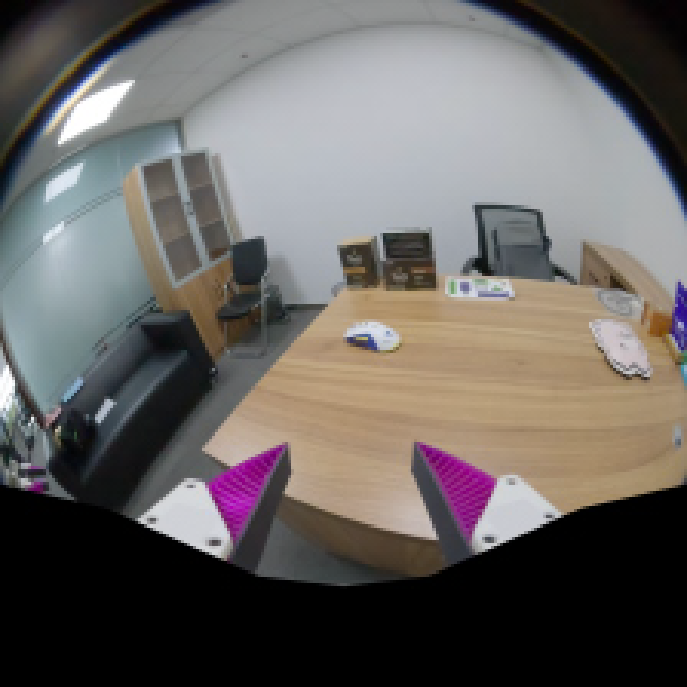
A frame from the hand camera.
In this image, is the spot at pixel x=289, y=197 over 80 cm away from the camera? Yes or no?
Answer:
Yes
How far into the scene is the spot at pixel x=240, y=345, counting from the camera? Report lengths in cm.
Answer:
229.7 cm
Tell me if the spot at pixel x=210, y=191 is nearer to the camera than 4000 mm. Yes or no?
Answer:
Yes
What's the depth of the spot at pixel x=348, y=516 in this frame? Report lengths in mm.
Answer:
273 mm
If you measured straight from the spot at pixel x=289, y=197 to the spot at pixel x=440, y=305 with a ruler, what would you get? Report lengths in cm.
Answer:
186.4 cm
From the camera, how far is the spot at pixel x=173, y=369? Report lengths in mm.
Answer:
1497 mm
